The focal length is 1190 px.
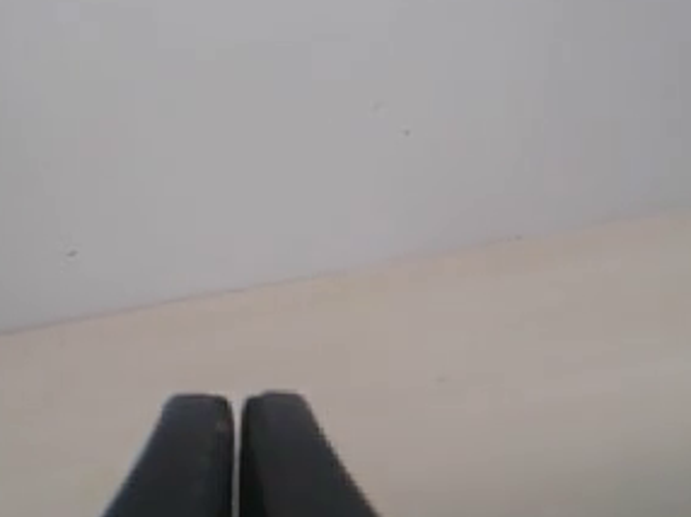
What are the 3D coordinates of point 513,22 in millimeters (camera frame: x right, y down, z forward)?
(91, -129, 653)

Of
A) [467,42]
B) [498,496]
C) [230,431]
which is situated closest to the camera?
[230,431]

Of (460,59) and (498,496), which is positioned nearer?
(498,496)

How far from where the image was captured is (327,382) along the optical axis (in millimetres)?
592

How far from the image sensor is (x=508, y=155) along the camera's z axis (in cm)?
68.9

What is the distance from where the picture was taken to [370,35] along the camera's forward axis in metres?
0.647

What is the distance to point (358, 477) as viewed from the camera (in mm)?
521

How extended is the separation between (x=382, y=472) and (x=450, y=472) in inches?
1.12

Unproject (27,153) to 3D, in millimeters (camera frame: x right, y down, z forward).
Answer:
(-178, -58, 655)

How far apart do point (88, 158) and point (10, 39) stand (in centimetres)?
8.0

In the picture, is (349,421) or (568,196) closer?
(349,421)

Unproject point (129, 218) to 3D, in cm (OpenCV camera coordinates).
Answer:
(-12.5, -2.3, 68.0)

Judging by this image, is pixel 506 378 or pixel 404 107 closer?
pixel 506 378

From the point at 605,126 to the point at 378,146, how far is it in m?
0.128

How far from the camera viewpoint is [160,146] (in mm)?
662

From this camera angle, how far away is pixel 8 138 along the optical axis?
650 mm

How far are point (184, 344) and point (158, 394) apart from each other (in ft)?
0.159

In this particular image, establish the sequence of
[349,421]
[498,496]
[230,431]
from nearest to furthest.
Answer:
[230,431]
[498,496]
[349,421]

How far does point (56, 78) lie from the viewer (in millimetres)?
638

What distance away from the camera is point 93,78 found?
64.0 cm

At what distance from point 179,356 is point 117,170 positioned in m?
0.113

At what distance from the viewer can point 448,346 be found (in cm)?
60.7

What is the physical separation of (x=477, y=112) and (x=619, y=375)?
0.180 meters
